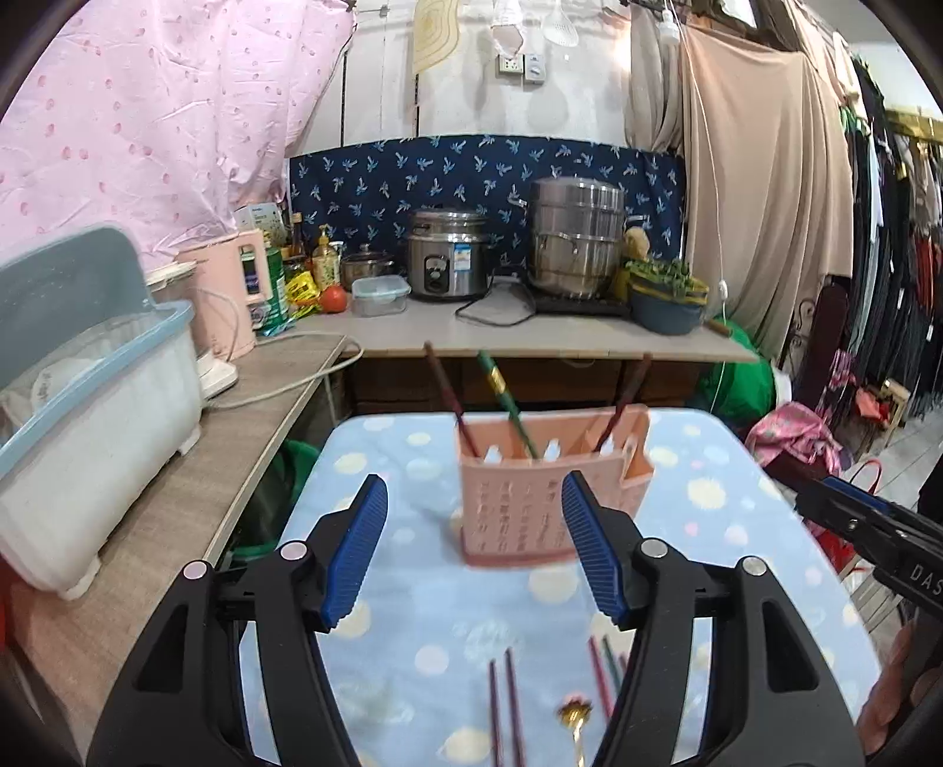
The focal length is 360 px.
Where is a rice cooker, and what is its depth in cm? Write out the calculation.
Position in the image: (449, 253)
Edge pixels: (408, 253), (488, 256)
Apparent span = √((488 − 408)² + (256 − 253)²) = 80 px
Real span ≈ 22.7 cm
Distance from the camera = focal length × real span ÷ apparent span = 360 × 22.7 ÷ 80 = 102.2 cm
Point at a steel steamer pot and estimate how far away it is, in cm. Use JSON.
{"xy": [577, 235], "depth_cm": 84.0}
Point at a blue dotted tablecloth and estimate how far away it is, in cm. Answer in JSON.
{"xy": [414, 590], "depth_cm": 31.1}
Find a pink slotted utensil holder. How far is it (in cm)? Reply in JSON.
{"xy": [549, 484], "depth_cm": 28.4}
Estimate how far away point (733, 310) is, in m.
1.21
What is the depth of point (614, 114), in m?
1.05
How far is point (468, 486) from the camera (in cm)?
28.6
